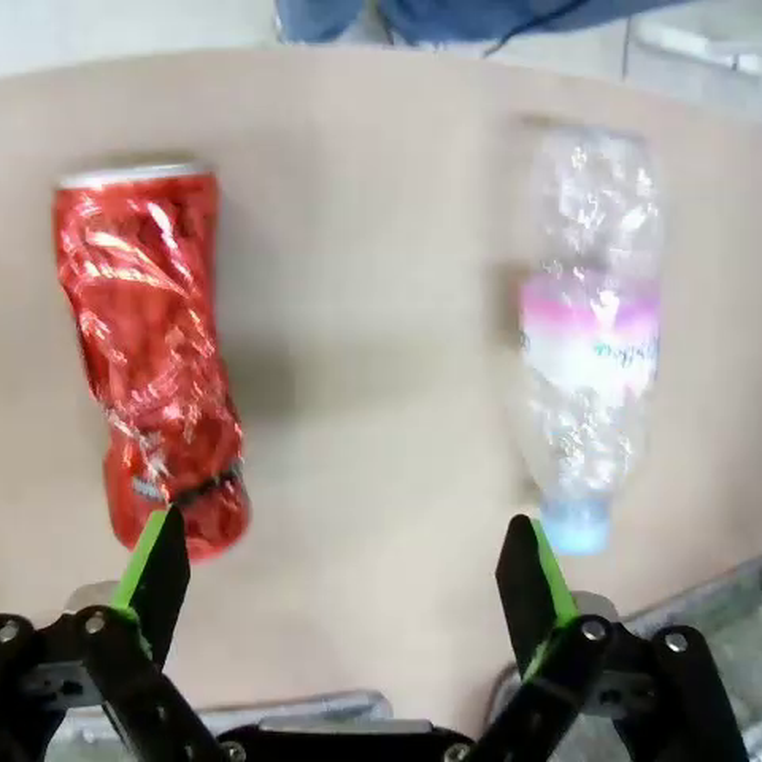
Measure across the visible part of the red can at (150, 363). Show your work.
Actual size ≈ 3.9 cm
Edge pixels: (86, 369), (219, 357)
Size in pixels = √((219 − 86)² + (369 − 357)²) = 134 px
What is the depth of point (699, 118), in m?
0.20
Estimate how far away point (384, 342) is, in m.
0.22
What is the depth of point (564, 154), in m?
0.17
